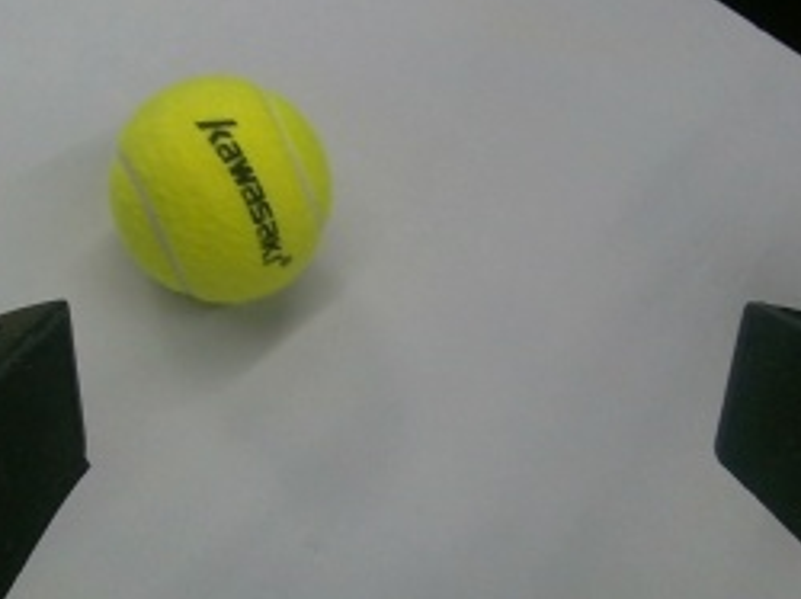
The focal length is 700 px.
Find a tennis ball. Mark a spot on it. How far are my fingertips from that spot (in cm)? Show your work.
Where the fingertips would meet: pixel (389, 333), depth: about 11.2 cm
Tennis ball: pixel (219, 177), depth: about 18.1 cm
Ahead = object depth - fingertip depth = 18.1 - 11.2 = 6.9 cm
Right of the fingertips: about -3.8 cm
Down from the fingertips: about -3.9 cm
Straight-line distance = sqrt(ahead^2 + right^2 + down^2) = sqrt(6.9^2 + (-3.8)^2 + (-3.9)^2) = 8.8 cm
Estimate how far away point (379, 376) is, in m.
0.23
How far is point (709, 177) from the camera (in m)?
0.32
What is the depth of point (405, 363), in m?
0.24
